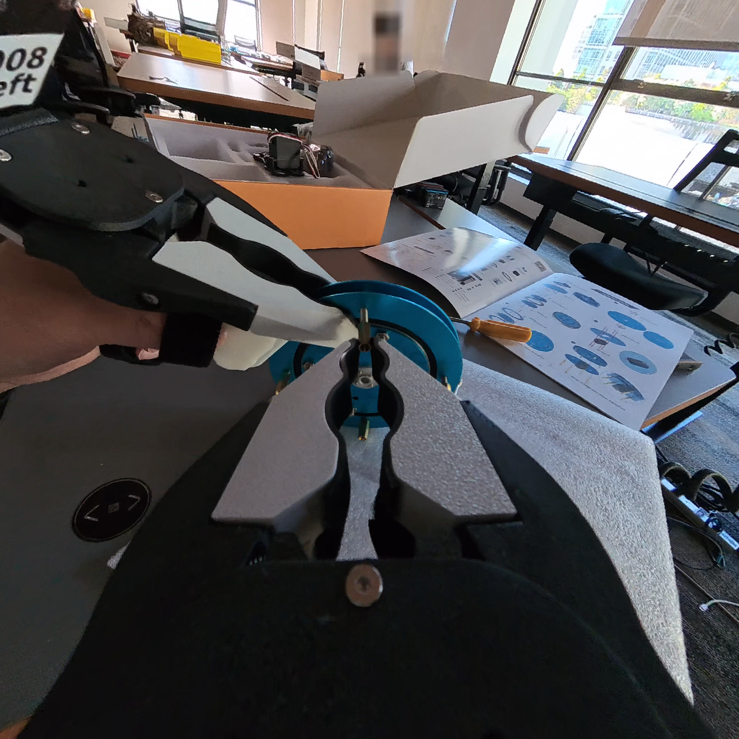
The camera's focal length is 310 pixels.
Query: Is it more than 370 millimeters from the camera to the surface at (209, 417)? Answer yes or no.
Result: No.
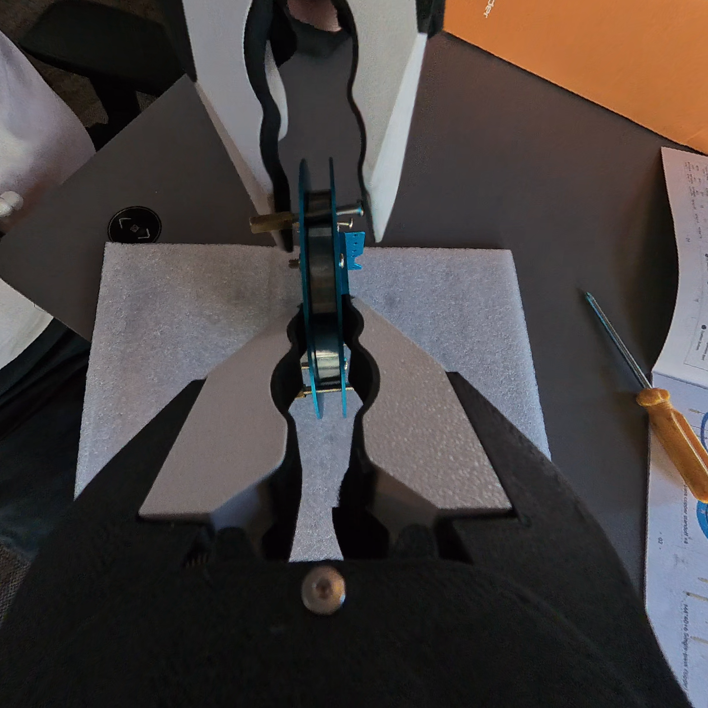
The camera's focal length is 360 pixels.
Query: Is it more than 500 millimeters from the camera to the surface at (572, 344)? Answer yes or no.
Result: No.
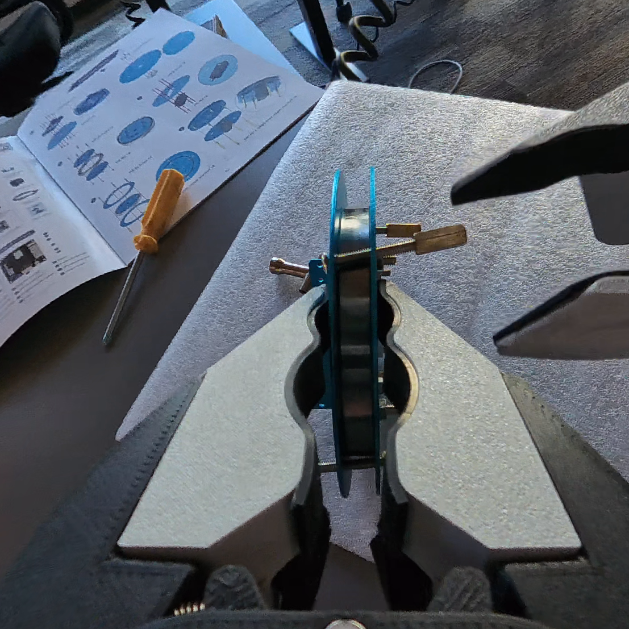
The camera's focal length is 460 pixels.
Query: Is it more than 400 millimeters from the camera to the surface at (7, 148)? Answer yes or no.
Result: Yes.
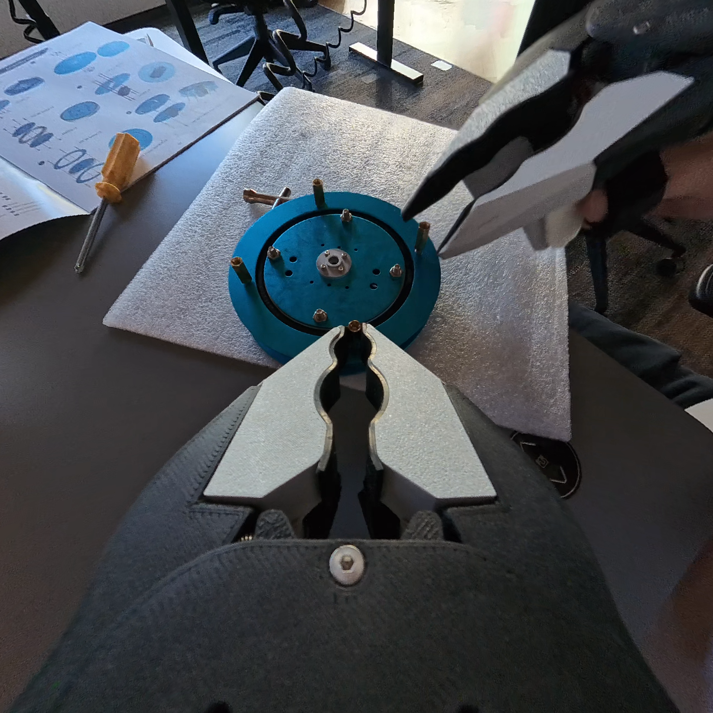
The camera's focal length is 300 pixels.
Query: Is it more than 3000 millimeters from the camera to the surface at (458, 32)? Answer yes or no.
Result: No.
